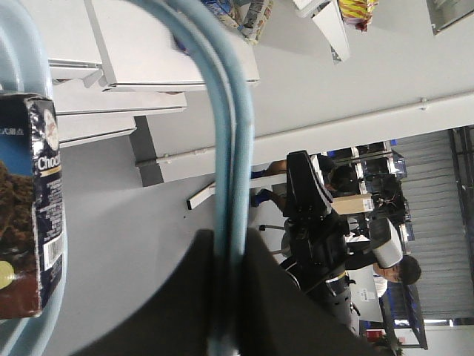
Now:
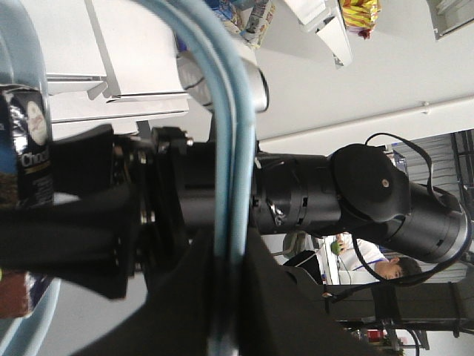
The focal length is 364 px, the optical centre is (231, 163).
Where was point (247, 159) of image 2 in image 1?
moved
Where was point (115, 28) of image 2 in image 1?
[111, 17]
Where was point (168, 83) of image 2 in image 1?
[166, 74]
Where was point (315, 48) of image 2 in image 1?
[314, 44]
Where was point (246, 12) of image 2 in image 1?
[244, 8]
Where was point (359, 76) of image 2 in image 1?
[357, 71]
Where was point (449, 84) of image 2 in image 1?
[447, 80]
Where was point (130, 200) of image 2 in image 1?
moved
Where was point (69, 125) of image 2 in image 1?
[66, 119]
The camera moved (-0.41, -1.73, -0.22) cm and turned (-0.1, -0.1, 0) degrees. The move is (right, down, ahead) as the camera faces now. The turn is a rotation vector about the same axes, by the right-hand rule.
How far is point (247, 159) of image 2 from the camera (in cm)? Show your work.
In image 1: it moved, so can't triangulate
Depth by eye ≈ 9.7 cm
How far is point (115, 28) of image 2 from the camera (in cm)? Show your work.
In image 1: (111, 17)
Lens distortion: small
Without the rotation = (111, 17) rotated by (0.1, 0.1, 0) degrees = (112, 16)
Parallax in y = 16 - 28 = -12 px
Pixels from centre = 16 - 163 = -147 px
Depth = (focal length · move down - pixels from centre · move ahead) / parallax = (364 · (-1.73) - (-147) · (-0.22)) / (-12) = (-629.72 - 32.34) / (-12) = -662.06 / (-12) = 55.2 cm
